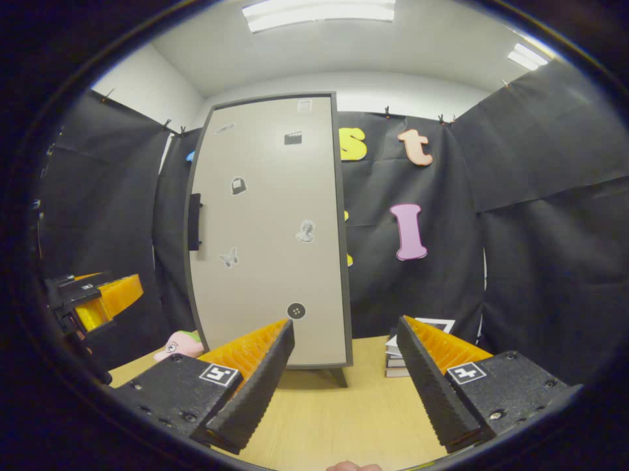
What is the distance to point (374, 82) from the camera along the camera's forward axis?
115.5cm

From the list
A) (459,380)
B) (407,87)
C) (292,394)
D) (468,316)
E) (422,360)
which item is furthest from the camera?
(407,87)

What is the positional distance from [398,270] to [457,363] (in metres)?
0.951

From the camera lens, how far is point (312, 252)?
448 mm

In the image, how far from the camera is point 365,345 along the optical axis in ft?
2.301

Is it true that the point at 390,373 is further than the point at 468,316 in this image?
No

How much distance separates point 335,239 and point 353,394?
1.583 feet

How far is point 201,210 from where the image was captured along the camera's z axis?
1.555 ft

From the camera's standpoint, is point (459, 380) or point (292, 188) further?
point (292, 188)

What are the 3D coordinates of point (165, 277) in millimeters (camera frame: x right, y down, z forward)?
(-868, 261, 967)

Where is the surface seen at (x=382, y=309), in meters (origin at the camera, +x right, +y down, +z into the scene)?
(0.335, 0.421, 0.951)

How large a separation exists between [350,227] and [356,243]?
8.8cm

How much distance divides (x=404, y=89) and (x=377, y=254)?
4.651 ft

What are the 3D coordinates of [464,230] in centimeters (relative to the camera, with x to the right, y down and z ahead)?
(79.2, -3.5, 90.8)

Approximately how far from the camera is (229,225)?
18.42 inches

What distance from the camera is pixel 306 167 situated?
1.543 ft

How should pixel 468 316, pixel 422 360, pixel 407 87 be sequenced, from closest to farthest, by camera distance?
1. pixel 422 360
2. pixel 468 316
3. pixel 407 87

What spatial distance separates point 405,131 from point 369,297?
111.7 centimetres

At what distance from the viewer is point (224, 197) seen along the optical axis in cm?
47.4

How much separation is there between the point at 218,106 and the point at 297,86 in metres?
1.139

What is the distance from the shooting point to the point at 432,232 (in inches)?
37.84

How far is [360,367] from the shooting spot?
54.3cm

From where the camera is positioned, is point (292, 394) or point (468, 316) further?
point (468, 316)
